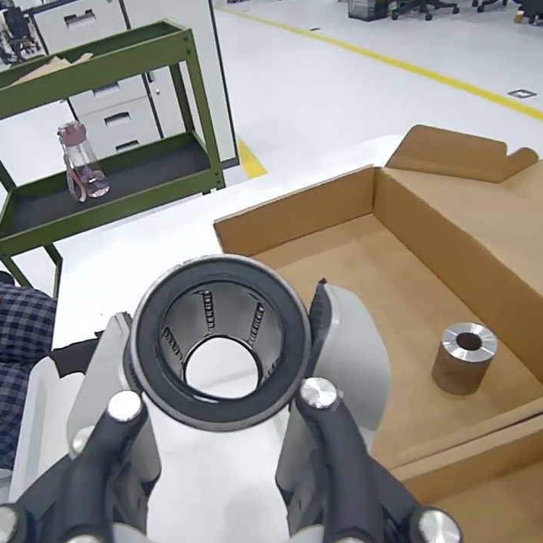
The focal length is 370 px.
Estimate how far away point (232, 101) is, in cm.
270.1
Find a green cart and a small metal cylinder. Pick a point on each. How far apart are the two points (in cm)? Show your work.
Green cart: at (53, 85), depth ≈ 77.1 cm
Small metal cylinder: at (464, 357), depth ≈ 26.6 cm
Difference in the image plane ≈ 76.3 cm
Depth difference = 77.1 - 26.6 = 50.5 cm
Distance = sqrt(difference in the image plane^2 + depth difference^2) = sqrt(76.3^2 + 50.5^2) = 91.5 cm
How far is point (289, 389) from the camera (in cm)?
9.9
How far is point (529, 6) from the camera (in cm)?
269.6
